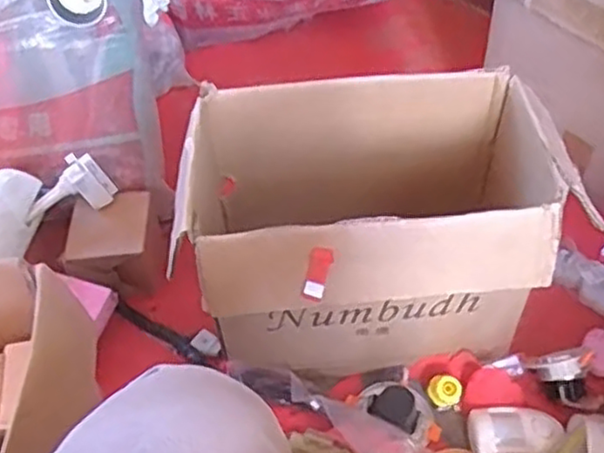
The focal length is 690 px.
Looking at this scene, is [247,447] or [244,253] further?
[244,253]

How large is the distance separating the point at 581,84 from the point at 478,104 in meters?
0.20

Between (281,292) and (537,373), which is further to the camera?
(537,373)

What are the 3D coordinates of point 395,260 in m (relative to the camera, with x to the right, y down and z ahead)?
(0.090, 0.033, 0.670)

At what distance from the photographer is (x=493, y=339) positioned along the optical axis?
838mm

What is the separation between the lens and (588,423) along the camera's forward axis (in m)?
0.77

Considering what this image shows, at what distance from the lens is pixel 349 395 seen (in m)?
0.89

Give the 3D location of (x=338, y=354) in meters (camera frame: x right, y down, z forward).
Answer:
(0.044, 0.156, 0.841)

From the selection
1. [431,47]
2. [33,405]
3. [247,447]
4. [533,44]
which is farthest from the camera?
[431,47]

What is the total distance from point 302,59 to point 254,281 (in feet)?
2.86

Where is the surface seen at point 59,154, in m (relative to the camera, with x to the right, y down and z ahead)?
(-0.335, -0.099, 0.959)

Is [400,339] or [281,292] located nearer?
[281,292]

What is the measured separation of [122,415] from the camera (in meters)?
0.37

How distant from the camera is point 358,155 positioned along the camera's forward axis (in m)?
0.87

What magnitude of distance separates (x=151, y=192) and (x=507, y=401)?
22.47 inches

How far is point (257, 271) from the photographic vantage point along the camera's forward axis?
66.5 centimetres

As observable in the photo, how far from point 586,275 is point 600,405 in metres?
0.19

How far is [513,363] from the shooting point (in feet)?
2.90

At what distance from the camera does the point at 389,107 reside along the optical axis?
2.652 ft

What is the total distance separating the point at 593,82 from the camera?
90.2 centimetres

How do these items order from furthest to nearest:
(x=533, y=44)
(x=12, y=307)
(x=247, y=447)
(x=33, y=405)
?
(x=533, y=44) → (x=12, y=307) → (x=33, y=405) → (x=247, y=447)

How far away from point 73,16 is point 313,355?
0.58m

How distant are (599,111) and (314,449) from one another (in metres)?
0.58
